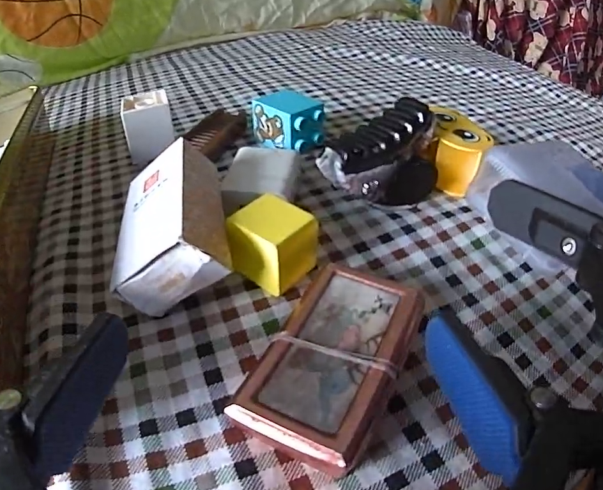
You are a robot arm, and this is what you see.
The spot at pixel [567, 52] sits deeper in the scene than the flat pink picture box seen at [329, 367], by 51.1 centimetres.
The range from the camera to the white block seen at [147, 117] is 22.0 centimetres.
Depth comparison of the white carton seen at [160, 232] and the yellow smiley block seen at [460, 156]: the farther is the yellow smiley block.
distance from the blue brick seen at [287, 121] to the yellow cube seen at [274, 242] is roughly 11.4 centimetres
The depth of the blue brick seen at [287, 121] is 23.1 centimetres.
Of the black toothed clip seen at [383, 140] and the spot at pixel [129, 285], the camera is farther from the black toothed clip seen at [383, 140].
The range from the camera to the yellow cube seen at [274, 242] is 14.5 centimetres.
